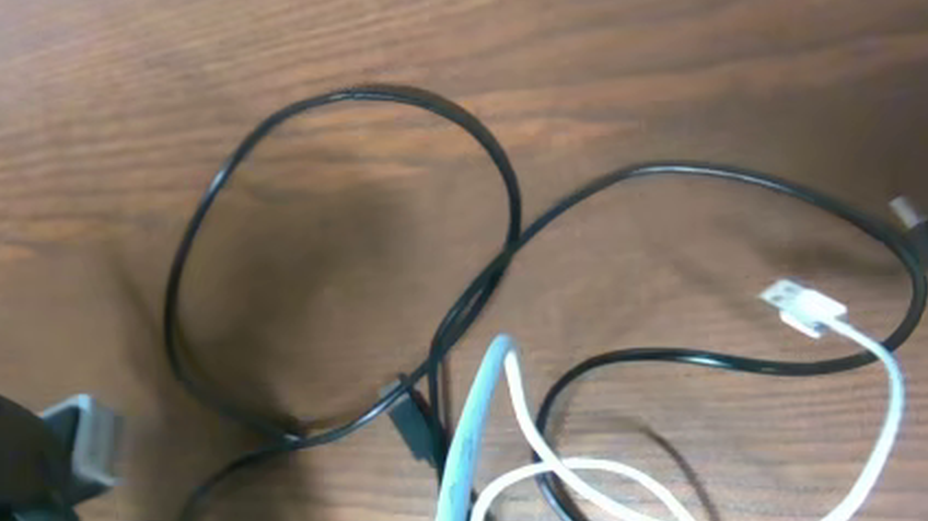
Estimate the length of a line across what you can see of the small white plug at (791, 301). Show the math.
Real span ~ 2.4 cm
Edges: (769, 289), (826, 321)
Span in pixels = sqrt((826 - 769)**2 + (321 - 289)**2) = 65 px
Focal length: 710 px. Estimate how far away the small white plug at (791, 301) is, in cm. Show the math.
Distance = focal length * real span / span in pixels = 710 * 2.4 / 65 = 26.2 cm
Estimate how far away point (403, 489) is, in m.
0.333
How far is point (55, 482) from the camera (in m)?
0.202
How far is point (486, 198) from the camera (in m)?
0.332
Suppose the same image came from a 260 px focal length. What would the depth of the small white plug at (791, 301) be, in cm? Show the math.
Distance = focal length * real span / span in pixels = 260 * 2.4 / 65 = 9.6 cm
